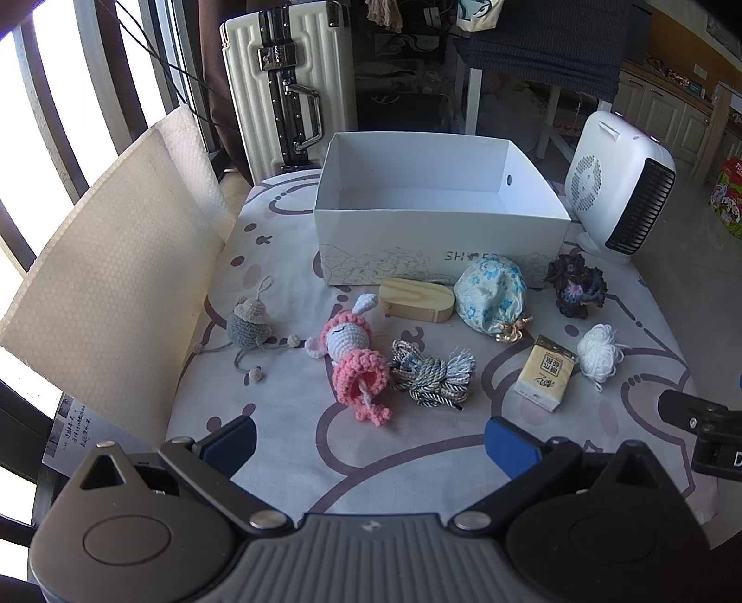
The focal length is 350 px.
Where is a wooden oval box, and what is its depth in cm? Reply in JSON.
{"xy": [418, 302], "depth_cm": 39.8}
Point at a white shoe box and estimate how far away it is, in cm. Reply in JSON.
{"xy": [441, 260], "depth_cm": 40.3}
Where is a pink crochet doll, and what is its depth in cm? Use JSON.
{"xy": [353, 357], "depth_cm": 31.1}
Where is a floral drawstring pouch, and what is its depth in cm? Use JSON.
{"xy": [492, 297], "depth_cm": 37.5}
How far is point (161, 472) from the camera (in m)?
0.079
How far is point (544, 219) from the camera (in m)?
0.344
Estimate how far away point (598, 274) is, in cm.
36.4
